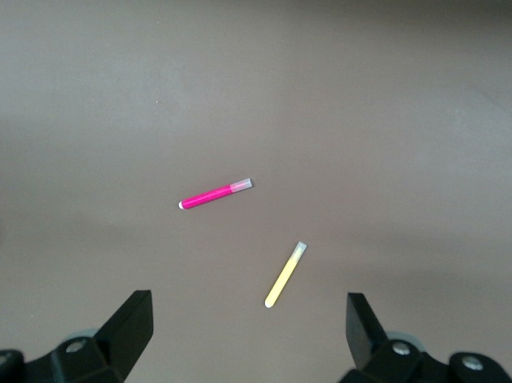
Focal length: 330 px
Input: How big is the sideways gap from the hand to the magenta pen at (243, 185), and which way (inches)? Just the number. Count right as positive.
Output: -1.6
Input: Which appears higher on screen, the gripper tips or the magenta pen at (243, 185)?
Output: the magenta pen at (243, 185)
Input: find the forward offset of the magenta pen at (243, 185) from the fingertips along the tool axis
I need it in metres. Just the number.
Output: 0.414
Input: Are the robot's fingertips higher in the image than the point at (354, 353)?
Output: yes
